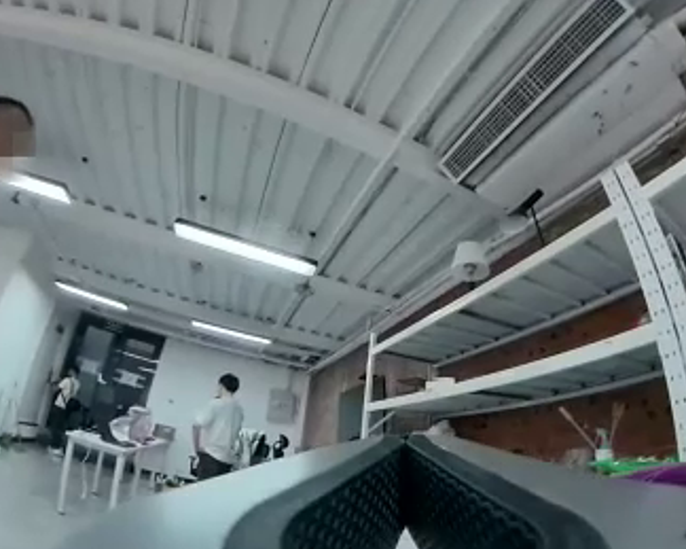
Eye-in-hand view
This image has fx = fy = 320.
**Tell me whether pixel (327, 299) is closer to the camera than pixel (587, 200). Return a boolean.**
False

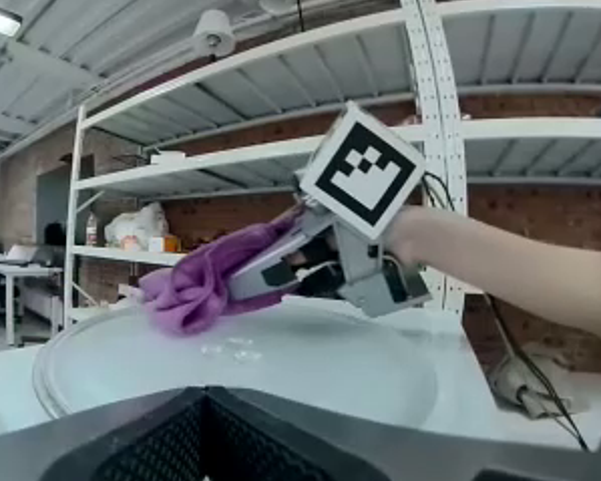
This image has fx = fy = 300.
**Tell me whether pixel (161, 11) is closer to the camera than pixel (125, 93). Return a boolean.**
True

